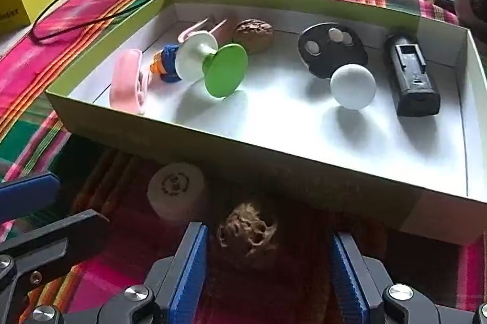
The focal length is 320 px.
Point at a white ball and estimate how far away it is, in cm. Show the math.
Location: (353, 88)
Edges: (338, 68), (368, 104)
Apparent size = sqrt((368 - 338)^2 + (104 - 68)^2) = 47 px
Actual size: about 2.6 cm
Distance from the camera = focal length * actual size / apparent size = 320 * 2.6 / 47 = 17.7 cm
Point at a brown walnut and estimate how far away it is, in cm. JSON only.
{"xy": [249, 234], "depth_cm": 11.2}
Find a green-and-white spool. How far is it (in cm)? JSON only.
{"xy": [217, 61], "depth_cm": 17.3}
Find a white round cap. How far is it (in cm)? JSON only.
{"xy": [177, 191], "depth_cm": 13.3}
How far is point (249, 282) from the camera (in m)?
0.12
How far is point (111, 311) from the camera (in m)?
0.07
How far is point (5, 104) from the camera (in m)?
0.22
